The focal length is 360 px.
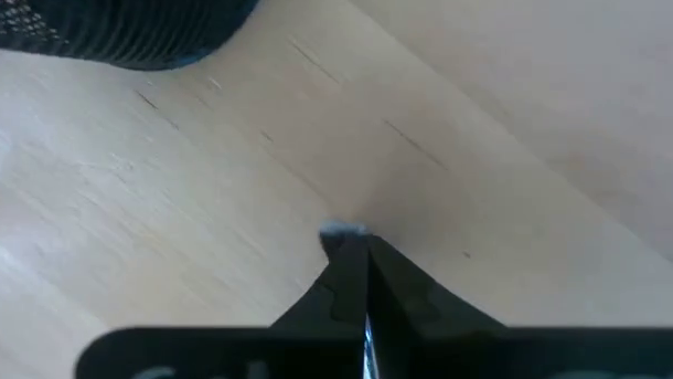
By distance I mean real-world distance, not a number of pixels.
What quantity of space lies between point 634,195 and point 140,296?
15.9cm

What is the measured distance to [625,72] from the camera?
84mm

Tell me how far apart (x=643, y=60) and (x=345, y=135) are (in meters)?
0.074

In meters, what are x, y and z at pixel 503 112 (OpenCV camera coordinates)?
(0.043, -0.020, 0.091)

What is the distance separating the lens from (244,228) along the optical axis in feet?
0.379

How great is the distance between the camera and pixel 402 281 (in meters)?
0.072

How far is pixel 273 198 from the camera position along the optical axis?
4.36 inches

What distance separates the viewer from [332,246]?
10.9 centimetres

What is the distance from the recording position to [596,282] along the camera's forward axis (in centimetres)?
9.4

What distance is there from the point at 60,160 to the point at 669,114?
18.3 centimetres

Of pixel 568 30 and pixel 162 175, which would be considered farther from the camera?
pixel 162 175

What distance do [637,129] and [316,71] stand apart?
0.082 metres

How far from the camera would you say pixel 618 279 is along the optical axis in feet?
0.306

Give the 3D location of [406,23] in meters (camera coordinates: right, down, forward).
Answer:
(0.018, -0.043, 0.092)

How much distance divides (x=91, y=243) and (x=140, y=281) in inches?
0.93

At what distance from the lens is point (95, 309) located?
137 millimetres

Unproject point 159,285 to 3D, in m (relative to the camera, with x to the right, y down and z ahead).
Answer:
(-0.064, 0.035, 0.128)

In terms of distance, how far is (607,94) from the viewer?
0.086m

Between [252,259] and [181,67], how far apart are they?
0.209 ft
